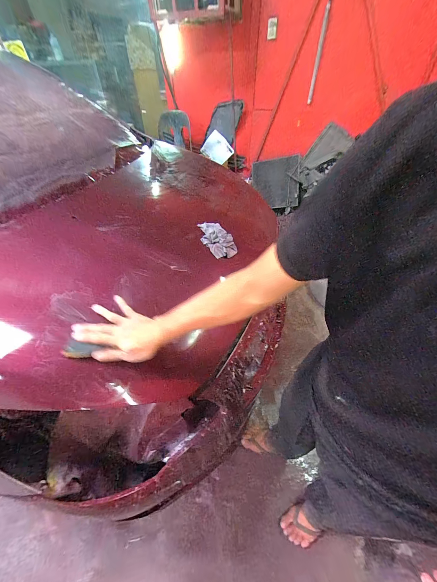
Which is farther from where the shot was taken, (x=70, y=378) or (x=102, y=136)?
(x=102, y=136)

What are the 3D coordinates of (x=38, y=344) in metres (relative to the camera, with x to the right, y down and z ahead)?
(-0.370, 0.110, 0.477)

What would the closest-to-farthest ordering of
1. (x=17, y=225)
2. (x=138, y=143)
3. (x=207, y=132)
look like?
1. (x=17, y=225)
2. (x=138, y=143)
3. (x=207, y=132)

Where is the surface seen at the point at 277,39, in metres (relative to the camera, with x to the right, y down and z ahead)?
(0.338, -1.437, 1.325)

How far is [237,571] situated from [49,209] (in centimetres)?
144.8

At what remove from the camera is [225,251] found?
78.1 centimetres

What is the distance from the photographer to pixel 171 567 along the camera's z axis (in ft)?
2.871

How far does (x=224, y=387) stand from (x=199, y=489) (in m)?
0.744

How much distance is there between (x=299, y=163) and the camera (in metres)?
1.901

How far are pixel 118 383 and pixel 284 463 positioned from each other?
0.975 m

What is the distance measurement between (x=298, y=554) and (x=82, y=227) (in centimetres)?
140.6

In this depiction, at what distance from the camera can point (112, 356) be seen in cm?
48.9

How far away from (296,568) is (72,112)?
1972mm

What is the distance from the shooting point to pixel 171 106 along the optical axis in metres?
2.053

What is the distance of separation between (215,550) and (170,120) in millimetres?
2526

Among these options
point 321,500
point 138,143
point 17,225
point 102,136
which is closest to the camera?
point 17,225

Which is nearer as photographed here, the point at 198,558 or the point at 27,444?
the point at 27,444

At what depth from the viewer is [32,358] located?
0.459 meters

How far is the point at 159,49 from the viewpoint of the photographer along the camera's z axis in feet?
4.200

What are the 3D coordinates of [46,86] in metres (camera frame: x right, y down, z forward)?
(-0.660, -0.784, 0.889)

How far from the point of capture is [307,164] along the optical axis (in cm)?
187.9

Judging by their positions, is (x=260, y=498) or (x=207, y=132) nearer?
(x=260, y=498)

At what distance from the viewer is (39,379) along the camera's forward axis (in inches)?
17.74
